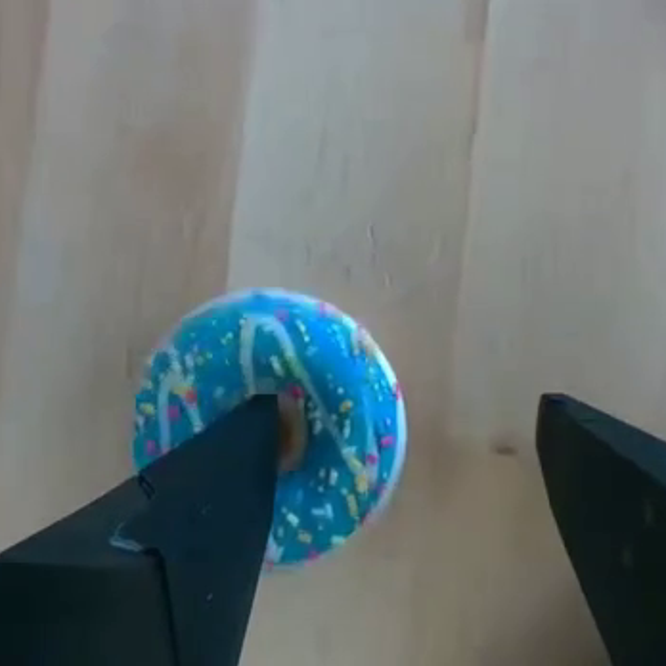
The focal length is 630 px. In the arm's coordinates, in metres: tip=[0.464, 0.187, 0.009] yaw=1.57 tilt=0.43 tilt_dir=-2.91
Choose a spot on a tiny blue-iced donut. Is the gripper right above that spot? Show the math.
Tiny blue-iced donut: at (343, 437)
Spot straight below the gripper: (423, 421)
Error right in the image ≈ -0.014 m
Error up in the image ≈ -0.002 m
Image right, in the arm's axes = (cos(yaw), sin(yaw)) = (cos(1.57), sin(1.57)) = (0.001, 1.000)
Image up, in the arm's axes = (-sin(yaw), cos(yaw)) = (-1.000, 0.001)
Move = error right · image right + error up · image up = -0.014 · (0.001, 1.000) + (-0.002) · (-1.000, 0.001) = (0.002, -0.014) m
New position = tip + move = (0.464, 0.187) + (0.002, -0.014) = (0.466, 0.173) m
Distance to move = √(0.002² + (-0.014)²) = 0.014 m
Lined up (within 0.02 m)? 0.014 < 0.02, so yes
